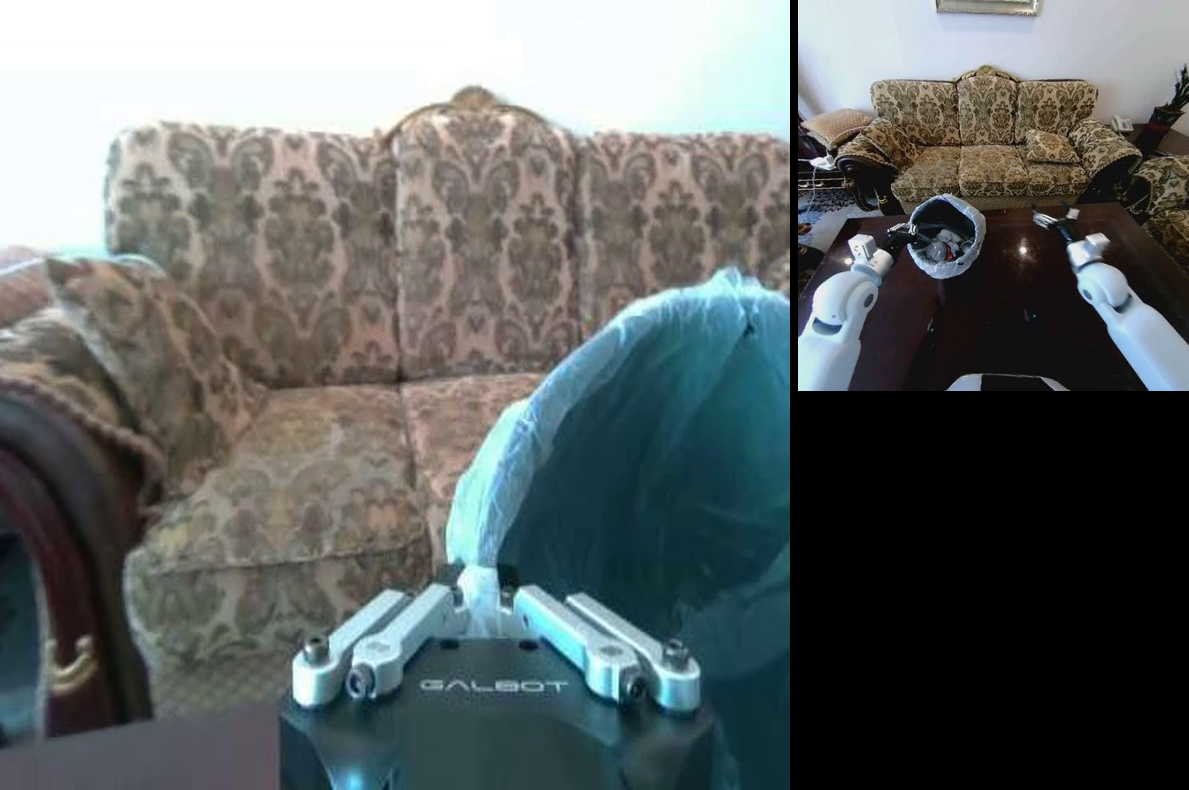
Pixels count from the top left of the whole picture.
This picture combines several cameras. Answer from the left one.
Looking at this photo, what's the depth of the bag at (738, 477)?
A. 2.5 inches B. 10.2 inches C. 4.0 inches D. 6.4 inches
B. 10.2 inches
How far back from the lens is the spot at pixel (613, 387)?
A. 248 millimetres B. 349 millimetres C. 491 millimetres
A. 248 millimetres
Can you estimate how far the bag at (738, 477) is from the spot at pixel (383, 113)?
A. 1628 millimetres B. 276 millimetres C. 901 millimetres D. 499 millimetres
A. 1628 millimetres
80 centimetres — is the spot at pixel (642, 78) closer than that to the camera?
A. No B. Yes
A. No
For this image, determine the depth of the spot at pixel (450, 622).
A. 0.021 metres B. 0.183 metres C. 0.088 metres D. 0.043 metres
B. 0.183 metres
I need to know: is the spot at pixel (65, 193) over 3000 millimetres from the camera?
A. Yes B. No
B. No
